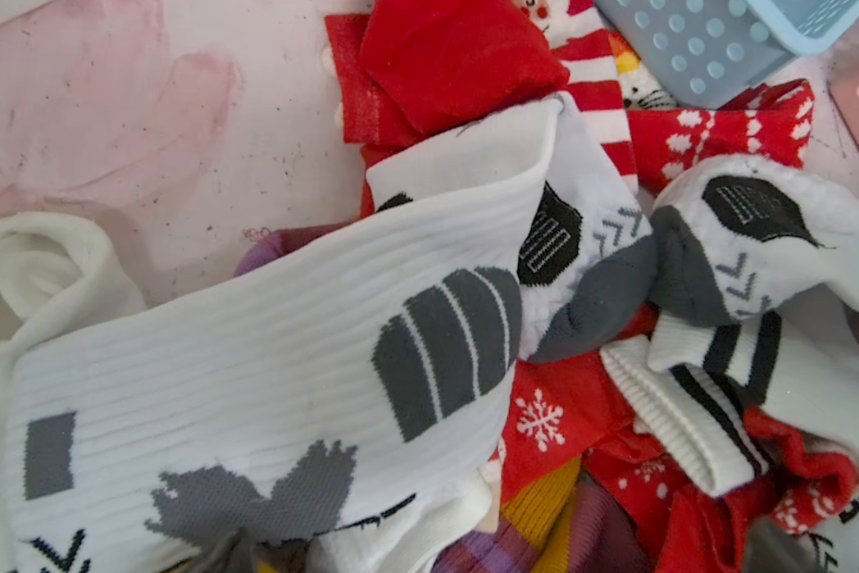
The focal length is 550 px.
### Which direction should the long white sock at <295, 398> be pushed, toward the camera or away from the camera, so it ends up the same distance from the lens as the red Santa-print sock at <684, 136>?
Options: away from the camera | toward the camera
away from the camera

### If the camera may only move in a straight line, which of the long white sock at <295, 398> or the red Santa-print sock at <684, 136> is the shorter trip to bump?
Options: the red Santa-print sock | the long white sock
the long white sock

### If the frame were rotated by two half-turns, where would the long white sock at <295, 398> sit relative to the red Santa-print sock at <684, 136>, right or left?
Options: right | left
left

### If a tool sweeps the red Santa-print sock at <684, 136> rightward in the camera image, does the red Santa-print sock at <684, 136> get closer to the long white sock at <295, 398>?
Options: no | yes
no

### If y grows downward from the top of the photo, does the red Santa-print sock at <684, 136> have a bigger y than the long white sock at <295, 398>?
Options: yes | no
no

